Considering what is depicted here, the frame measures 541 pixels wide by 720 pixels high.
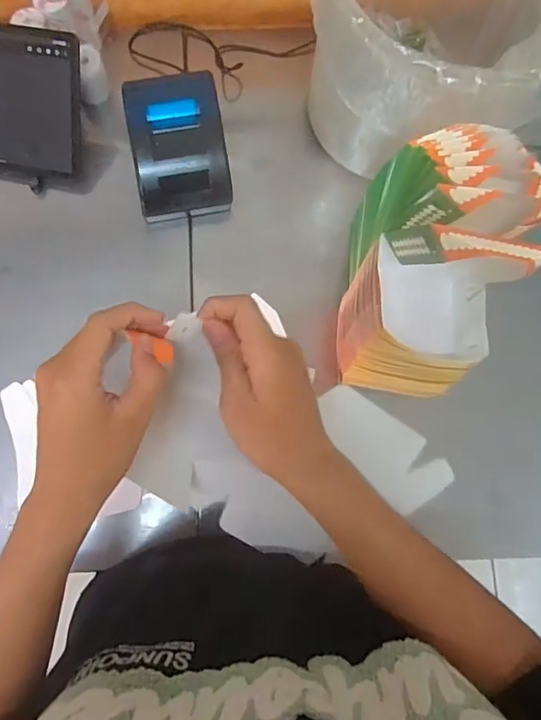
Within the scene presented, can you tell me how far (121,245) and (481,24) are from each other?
490 mm

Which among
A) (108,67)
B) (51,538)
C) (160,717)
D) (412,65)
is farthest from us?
(108,67)

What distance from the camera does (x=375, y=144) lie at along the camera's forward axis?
0.615 meters

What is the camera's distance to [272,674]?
1.077 ft

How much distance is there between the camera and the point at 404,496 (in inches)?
18.79

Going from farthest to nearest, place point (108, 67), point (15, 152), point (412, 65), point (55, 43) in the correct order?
1. point (108, 67)
2. point (15, 152)
3. point (55, 43)
4. point (412, 65)

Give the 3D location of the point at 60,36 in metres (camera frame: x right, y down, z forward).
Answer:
(-0.233, -0.360, 0.533)

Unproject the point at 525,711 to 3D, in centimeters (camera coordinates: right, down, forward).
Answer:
(15.0, 21.0, 35.5)

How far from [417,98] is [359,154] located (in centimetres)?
16.4

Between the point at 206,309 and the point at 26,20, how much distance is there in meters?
0.450

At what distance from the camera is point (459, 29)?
0.618m

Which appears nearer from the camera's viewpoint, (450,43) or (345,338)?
(345,338)

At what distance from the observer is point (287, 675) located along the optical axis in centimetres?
32.8

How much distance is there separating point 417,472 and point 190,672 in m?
0.241

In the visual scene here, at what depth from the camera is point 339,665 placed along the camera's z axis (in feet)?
1.193

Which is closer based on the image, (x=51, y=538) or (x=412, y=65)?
(x=51, y=538)

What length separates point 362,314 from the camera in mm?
532

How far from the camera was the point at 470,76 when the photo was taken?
1.451ft

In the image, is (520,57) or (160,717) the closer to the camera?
(160,717)

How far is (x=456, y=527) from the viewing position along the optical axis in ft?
4.531

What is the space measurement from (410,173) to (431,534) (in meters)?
1.137

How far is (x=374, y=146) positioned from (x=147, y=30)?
1.174ft

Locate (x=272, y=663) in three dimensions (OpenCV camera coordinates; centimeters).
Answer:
(-0.1, 18.3, 34.0)
